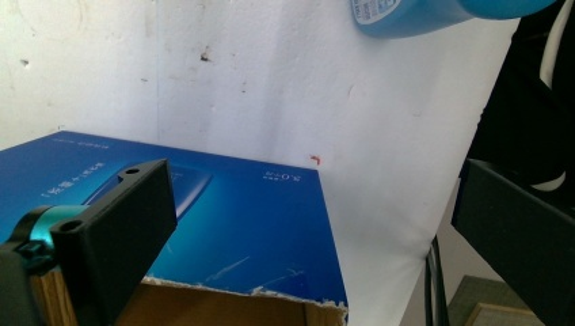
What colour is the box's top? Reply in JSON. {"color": "blue"}
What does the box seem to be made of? It seems to be made of cardboard.
From the camera, how far is point (552, 287)? Tell me briefly. Roughly 0.066 m.
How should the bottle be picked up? Grip its sides gently, keep it upright
Which of point (366, 279) and point (297, 257) is the camera farther from? Tell me briefly. Point (366, 279) is further away.
For this image, determine the depth of the box seen at (238, 218). Tell me briefly. Its depth is about 0.187 m.
Which is further into the scene, point (76, 109) or point (547, 239)? Tell me briefly. Point (76, 109), by depth.
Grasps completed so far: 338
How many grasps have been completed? 338 grasps
